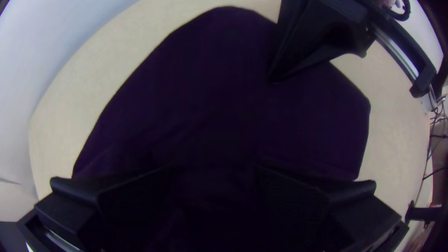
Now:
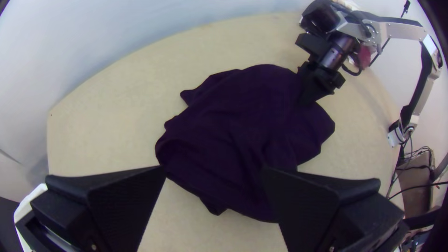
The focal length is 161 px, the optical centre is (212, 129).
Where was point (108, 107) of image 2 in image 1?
[75, 101]
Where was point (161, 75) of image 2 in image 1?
[137, 40]
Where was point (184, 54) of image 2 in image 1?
[166, 9]
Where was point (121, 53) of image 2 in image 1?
[90, 32]
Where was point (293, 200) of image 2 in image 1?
on the gripper
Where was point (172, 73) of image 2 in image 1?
[152, 33]
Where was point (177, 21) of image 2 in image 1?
out of view
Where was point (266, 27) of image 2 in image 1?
out of view
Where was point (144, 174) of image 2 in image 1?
on the gripper
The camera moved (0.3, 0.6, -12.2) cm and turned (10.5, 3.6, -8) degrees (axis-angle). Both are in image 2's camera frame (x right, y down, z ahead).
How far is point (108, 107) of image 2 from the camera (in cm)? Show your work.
Same point in image 1: (75, 101)
Lens distortion: too large to triangulate
Estimated depth ≈ 31.0 cm
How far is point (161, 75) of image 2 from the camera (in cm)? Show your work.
Same point in image 1: (137, 40)
Lens distortion: too large to triangulate
Estimated depth ≈ 34.6 cm
